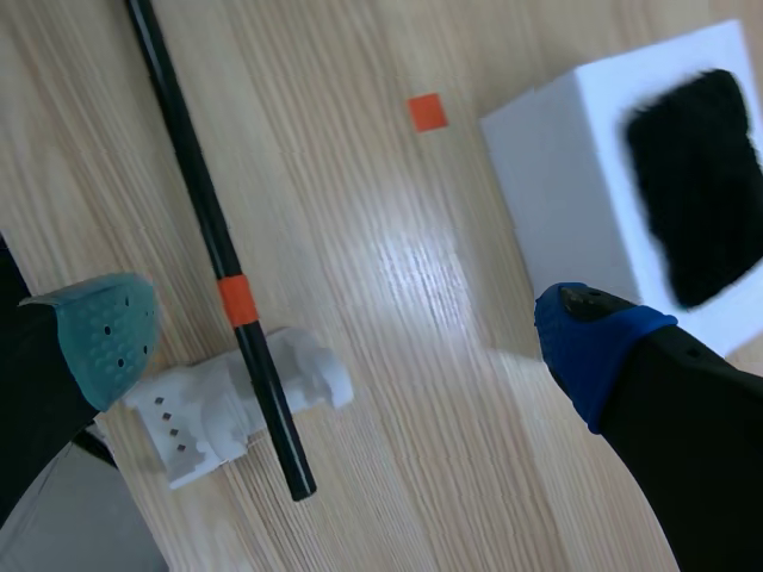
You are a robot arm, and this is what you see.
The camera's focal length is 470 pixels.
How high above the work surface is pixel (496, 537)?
0.000 m
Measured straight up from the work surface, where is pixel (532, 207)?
0.025 m
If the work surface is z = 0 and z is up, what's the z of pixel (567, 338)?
0.157 m
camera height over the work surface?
0.236 m
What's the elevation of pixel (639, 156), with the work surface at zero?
0.081 m
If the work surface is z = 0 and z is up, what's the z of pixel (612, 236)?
0.073 m
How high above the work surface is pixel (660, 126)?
0.083 m
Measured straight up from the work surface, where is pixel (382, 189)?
0.000 m
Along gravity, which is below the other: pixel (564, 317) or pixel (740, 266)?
pixel (740, 266)
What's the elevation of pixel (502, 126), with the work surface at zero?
0.021 m
